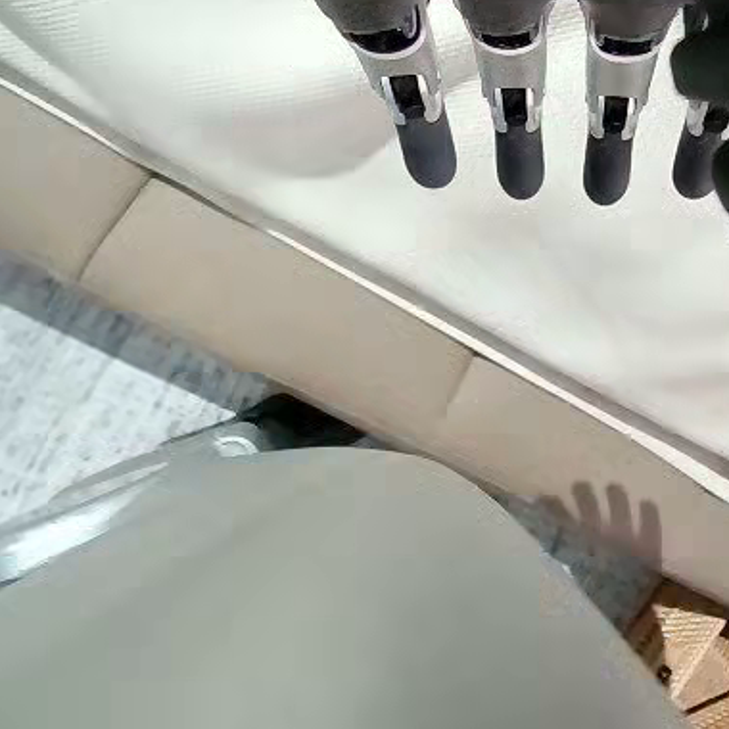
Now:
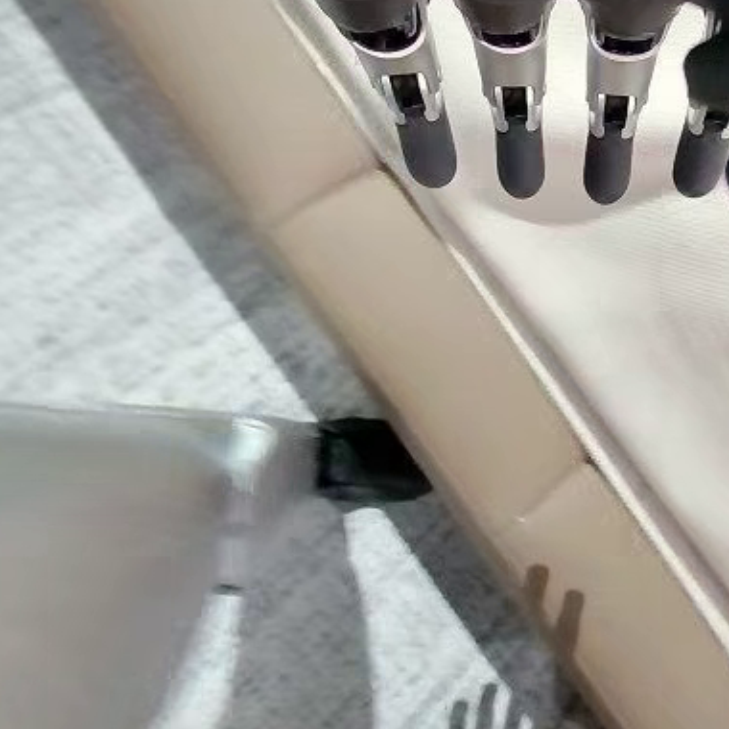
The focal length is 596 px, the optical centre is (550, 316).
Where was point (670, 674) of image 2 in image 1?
out of view
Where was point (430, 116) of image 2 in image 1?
on the gripper
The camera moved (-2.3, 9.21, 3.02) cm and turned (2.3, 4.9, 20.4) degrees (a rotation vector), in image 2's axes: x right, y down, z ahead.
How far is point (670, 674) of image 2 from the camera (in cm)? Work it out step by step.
Match in image 1: out of view, so can't triangulate
Depth by eye: about 35.7 cm
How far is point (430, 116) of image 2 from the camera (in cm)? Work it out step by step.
Match in image 1: it moves with the camera, so can't triangulate
Depth by eye: about 14.8 cm
